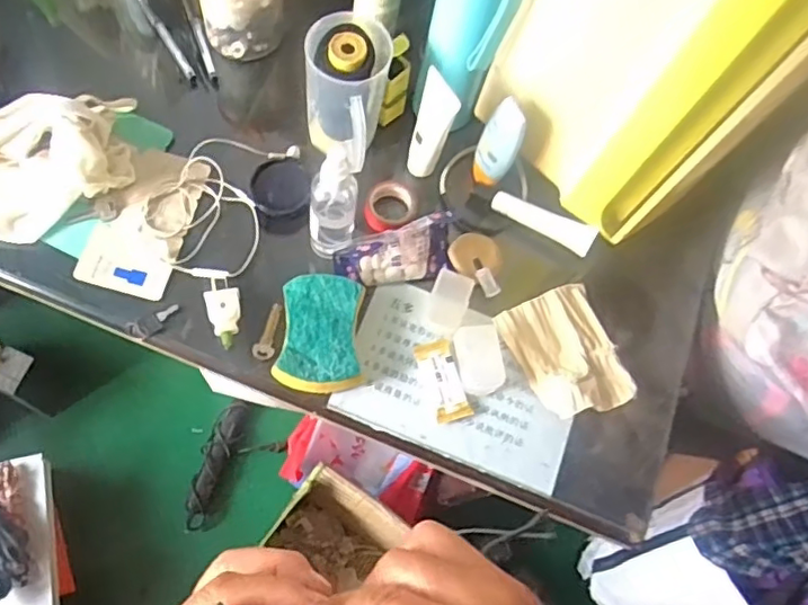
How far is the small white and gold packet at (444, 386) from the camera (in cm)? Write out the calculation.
Edges: (429, 342), (457, 421)
True size ~ 7.6 cm
Size in the image = sqrt((457 - 429)**2 + (421 - 342)**2) = 84 px
Focal length ~ 650 px
Distance = focal length * true size / size in the image = 650 * 7.6 / 84 = 58.8 cm
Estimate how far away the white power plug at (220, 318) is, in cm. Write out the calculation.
Edges: (214, 278), (228, 348)
True size ~ 6.6 cm
Size in the image = sqrt((228 - 214)**2 + (348 - 278)**2) = 71 px
Distance = focal length * true size / size in the image = 650 * 6.6 / 71 = 60.4 cm
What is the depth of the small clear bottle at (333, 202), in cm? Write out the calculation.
Edges: (339, 144), (329, 257)
True size ~ 9.9 cm
Size in the image = sqrt((339 - 329)**2 + (257 - 144)**2) = 113 px
Distance = focal length * true size / size in the image = 650 * 9.9 / 113 = 56.9 cm
